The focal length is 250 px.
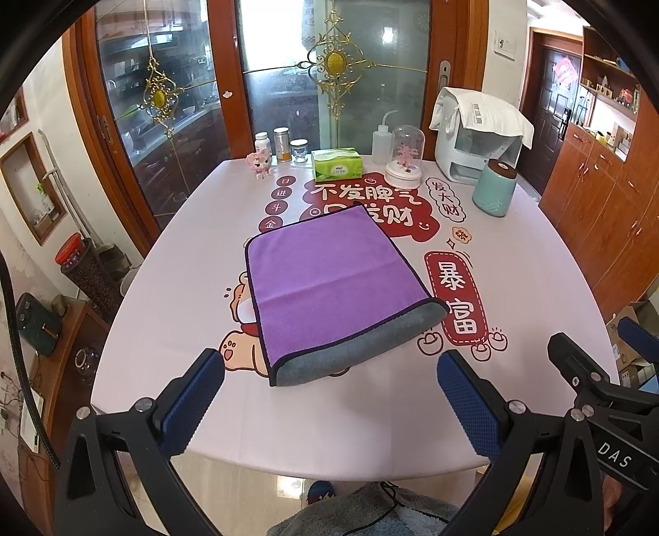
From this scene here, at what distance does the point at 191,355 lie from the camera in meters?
0.358

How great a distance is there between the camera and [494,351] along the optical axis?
0.346m

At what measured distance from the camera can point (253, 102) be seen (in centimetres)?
68.7

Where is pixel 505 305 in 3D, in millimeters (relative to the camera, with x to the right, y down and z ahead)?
(341, 50, 402)

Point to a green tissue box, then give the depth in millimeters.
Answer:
(337, 164), 634 millimeters

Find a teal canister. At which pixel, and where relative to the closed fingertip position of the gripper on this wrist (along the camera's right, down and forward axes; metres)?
[494, 190], offset (0.432, -0.267, 0.396)

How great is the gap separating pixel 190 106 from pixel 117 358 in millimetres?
893

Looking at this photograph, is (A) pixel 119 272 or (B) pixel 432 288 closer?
(B) pixel 432 288

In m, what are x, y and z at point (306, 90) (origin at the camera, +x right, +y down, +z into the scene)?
(-0.072, -0.616, 0.659)

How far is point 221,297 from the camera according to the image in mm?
429

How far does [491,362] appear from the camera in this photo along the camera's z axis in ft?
1.098

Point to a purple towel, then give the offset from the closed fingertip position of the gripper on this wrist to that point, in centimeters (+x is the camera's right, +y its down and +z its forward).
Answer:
(329, 280), offset (0.3, -3.2, 31.2)

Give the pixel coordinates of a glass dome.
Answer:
(406,158)

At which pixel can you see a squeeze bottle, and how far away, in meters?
[380,139], 0.682 meters

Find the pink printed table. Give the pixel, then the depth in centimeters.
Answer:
(370, 412), 30.5 centimeters

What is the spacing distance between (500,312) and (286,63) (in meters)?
0.891

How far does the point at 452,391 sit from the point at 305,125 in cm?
90.3

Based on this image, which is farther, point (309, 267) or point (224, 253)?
point (224, 253)

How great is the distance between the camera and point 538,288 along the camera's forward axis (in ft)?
1.385

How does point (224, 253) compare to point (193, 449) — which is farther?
point (224, 253)

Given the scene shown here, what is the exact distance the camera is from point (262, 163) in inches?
26.35

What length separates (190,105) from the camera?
27.18 inches

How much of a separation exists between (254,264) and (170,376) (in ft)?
0.852
